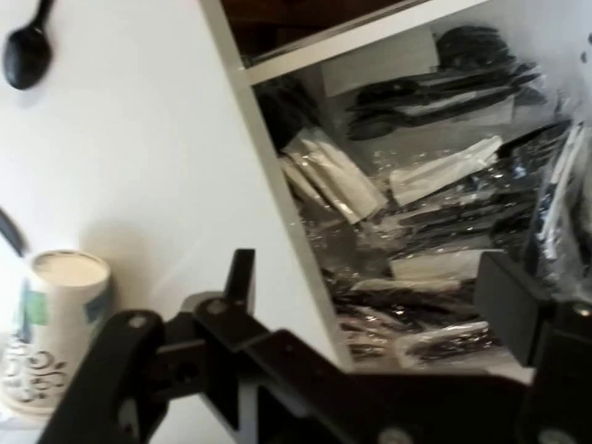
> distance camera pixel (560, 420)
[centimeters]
7.4
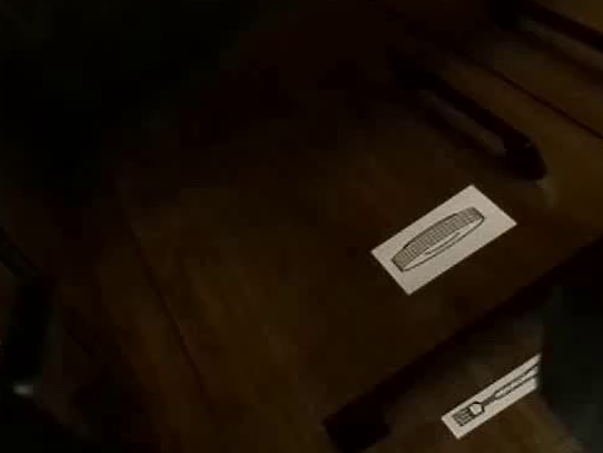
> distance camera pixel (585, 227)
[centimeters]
67.3
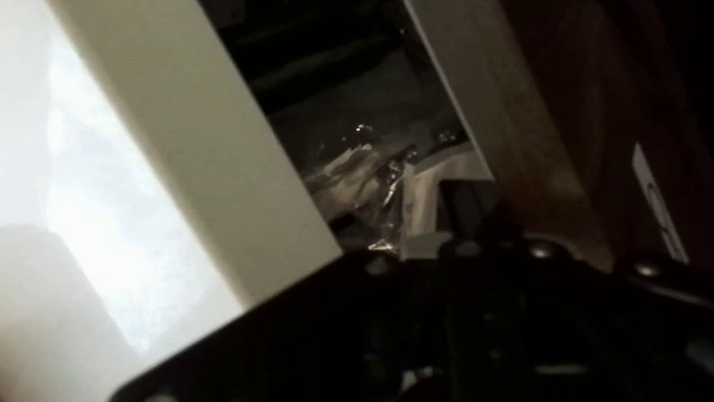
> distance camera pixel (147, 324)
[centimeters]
18.1
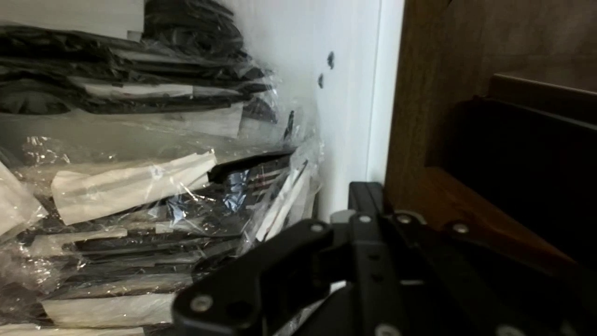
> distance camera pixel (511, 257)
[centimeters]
10.5
